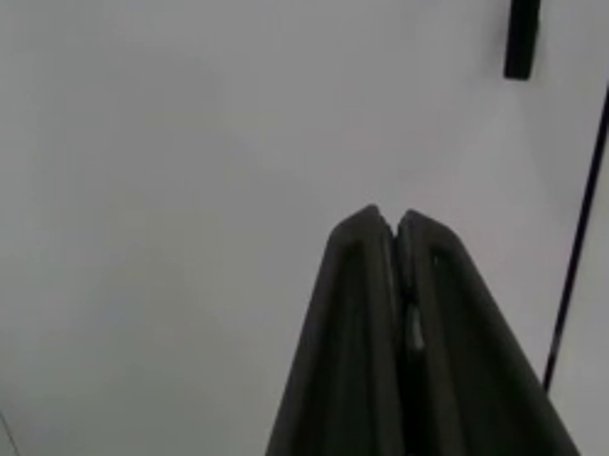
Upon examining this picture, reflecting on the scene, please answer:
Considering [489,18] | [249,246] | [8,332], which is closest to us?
[489,18]

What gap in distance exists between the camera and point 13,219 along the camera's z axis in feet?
1.595

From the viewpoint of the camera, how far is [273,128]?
0.396 metres

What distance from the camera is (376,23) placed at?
1.143 feet

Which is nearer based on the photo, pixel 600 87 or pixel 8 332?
pixel 600 87

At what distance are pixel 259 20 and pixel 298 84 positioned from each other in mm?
34

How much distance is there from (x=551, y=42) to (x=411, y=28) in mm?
59

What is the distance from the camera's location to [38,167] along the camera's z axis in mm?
454

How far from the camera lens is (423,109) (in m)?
0.366

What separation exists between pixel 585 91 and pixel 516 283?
0.112 metres

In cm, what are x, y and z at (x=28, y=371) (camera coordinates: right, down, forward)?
(-20.0, 10.4, 58.0)

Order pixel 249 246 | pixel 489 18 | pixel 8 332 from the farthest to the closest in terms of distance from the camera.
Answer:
pixel 8 332, pixel 249 246, pixel 489 18

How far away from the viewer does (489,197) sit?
0.385m

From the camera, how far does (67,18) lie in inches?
15.33

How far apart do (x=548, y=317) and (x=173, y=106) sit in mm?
225

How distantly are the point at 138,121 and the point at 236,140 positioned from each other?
0.053 metres

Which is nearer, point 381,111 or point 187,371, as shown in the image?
point 381,111

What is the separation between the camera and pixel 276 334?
18.94 inches

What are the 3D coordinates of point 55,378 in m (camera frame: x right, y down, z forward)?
(-0.179, 0.109, 0.577)

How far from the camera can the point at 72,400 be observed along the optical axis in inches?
23.11

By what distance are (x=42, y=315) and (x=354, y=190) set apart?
0.251 meters

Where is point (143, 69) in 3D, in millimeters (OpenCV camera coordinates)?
(-78, -77, 395)
